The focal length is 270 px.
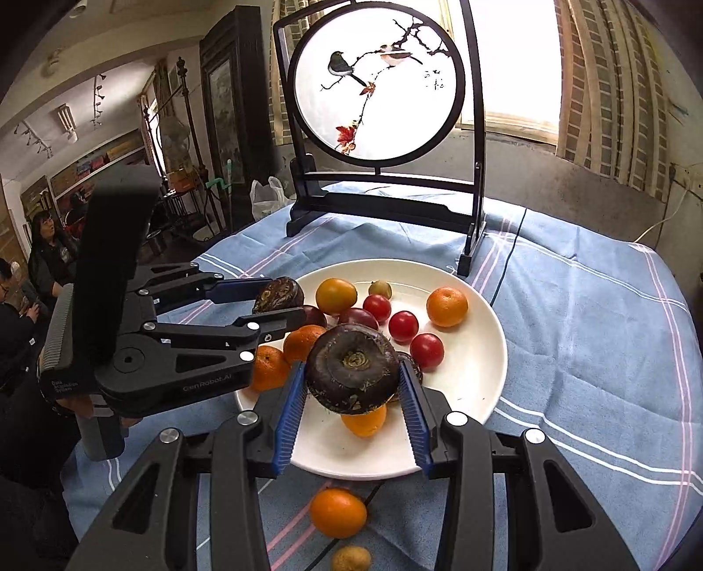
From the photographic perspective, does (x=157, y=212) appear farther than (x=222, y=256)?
Yes

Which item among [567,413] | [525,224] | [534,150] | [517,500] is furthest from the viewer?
[534,150]

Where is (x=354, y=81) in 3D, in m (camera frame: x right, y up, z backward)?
(0.002, 0.341, -0.322)

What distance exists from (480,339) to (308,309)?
6.73 inches

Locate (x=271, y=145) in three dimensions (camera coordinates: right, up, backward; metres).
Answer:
(-0.489, 0.920, -1.381)

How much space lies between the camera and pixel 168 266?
0.561 feet

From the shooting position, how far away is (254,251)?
0.475 meters

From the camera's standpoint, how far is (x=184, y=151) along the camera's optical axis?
1.766 metres

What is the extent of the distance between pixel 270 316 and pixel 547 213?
106.5 centimetres

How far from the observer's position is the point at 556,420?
0.564 ft

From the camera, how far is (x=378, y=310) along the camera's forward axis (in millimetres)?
275

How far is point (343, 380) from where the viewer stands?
10.8cm

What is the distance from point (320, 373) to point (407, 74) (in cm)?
40.6

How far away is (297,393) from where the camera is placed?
100mm

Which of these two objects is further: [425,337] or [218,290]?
[425,337]

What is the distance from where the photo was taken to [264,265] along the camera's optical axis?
0.429 metres

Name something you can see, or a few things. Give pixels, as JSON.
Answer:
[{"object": "small yellowish fruit", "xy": [350, 558]}]

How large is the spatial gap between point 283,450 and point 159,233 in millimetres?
3725
